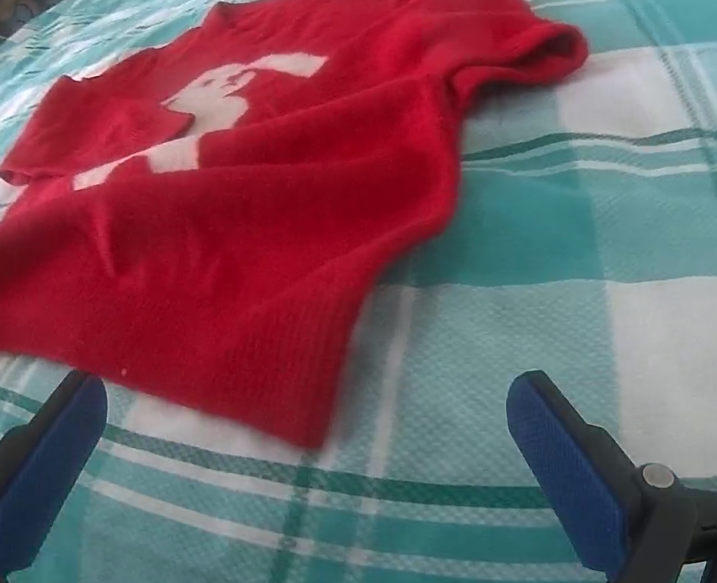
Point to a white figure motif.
(214, 108)
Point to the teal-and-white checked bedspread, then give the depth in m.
(643, 248), 0.164 meters
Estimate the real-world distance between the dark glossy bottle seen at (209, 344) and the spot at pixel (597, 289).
No dark glossy bottle in view, so I can't say.
